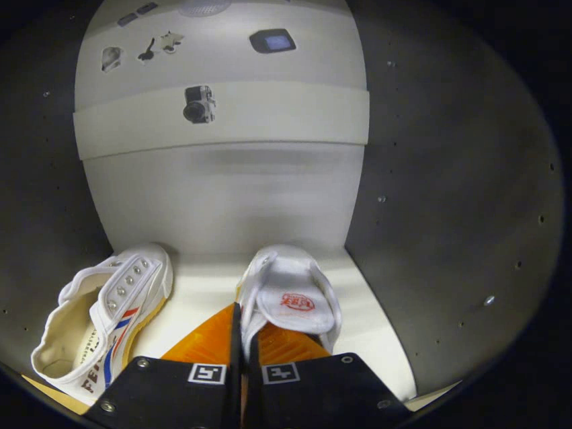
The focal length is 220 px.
what is distance of the point at x=209, y=280 to the camera
Give it in mm. No need to be exact. Digits only.
224

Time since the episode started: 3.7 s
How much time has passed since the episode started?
3.7 seconds

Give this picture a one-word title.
Shoes

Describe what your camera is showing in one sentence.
A gripper with orange fingers is at a white canvas shoe, with another white shoe with red and blue stripes to the left, on a white surface in front of a pale panel with small pictures on it.

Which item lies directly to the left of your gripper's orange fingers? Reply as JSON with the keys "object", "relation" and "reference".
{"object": "white shoe with red and blue stripes", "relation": "left of", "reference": "orange gripper fingers"}

